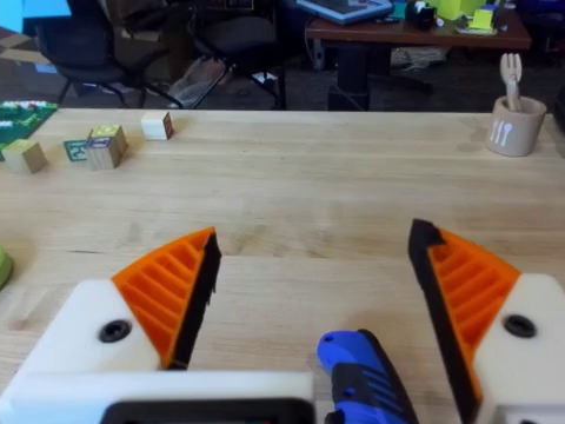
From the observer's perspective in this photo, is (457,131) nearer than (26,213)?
No

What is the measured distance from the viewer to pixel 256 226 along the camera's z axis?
0.45 metres

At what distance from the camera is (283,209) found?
0.47 meters

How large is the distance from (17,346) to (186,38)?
2.90 metres

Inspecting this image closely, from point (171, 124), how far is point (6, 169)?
21.7 centimetres

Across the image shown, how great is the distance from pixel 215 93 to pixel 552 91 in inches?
87.28

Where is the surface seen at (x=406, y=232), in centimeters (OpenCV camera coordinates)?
(12.6, 2.1, 43.1)

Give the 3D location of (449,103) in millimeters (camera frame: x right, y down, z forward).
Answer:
(1043, -683, 2637)

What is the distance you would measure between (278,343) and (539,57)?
3719 mm

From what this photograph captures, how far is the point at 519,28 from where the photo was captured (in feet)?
4.31

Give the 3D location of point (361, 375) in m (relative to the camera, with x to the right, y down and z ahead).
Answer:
(0.051, 0.104, 0.274)

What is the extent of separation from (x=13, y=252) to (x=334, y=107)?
1.35 m

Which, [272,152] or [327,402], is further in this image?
[272,152]

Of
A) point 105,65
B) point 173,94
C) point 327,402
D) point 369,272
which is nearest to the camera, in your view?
point 327,402

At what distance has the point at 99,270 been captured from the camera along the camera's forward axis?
0.41 m

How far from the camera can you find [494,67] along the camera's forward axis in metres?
3.07

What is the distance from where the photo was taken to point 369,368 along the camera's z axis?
277mm

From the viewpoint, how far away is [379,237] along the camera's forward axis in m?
0.43

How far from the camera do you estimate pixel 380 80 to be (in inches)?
115.39

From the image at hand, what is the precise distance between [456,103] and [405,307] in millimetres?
2593

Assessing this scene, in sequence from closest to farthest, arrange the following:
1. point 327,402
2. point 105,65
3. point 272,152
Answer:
point 327,402, point 272,152, point 105,65

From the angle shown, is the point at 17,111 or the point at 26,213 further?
the point at 17,111

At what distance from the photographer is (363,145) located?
0.57 m
